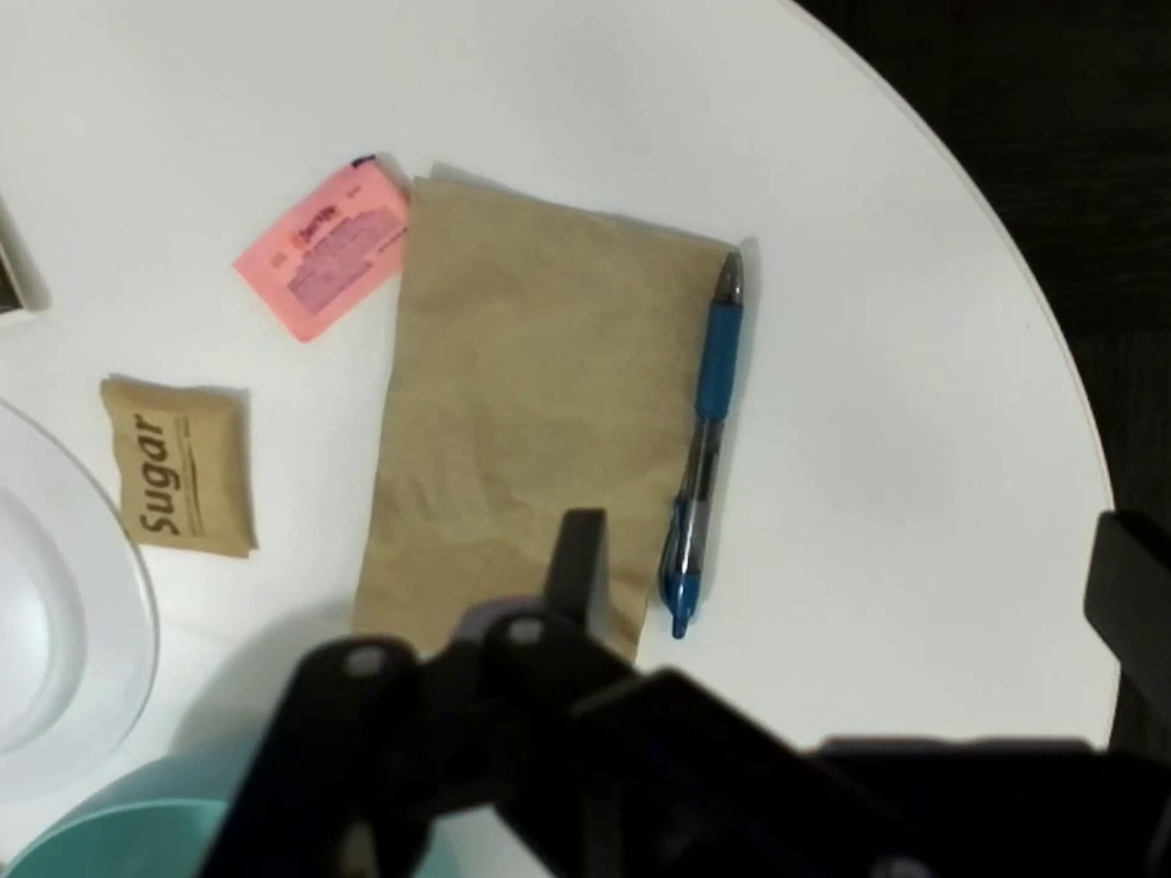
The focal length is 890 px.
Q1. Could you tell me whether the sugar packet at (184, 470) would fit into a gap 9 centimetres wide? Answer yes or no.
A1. Yes.

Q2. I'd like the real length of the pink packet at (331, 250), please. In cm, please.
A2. About 6.1 centimetres.

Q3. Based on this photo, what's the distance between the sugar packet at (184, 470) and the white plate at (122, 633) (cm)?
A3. About 7.8 centimetres.

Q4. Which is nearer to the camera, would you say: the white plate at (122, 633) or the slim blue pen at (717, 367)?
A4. The slim blue pen.

